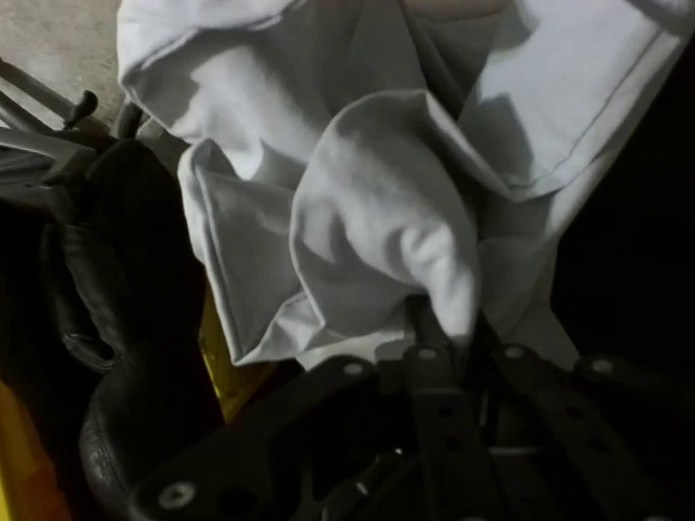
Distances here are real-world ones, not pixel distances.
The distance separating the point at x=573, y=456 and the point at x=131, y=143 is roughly 99 cm.
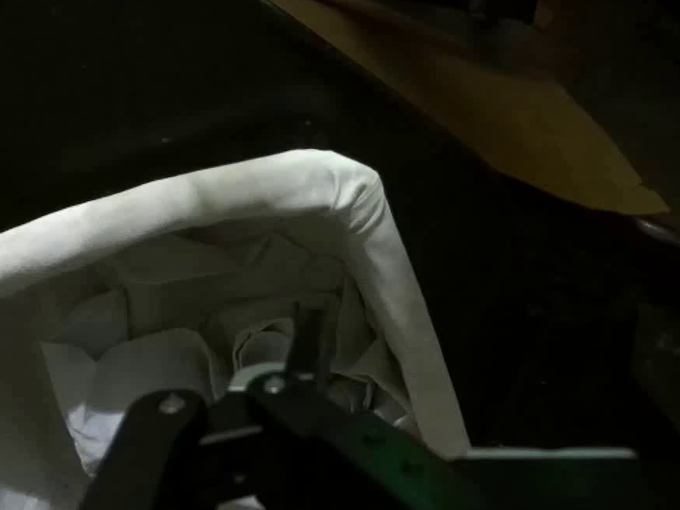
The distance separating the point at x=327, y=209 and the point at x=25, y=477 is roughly 26 cm.
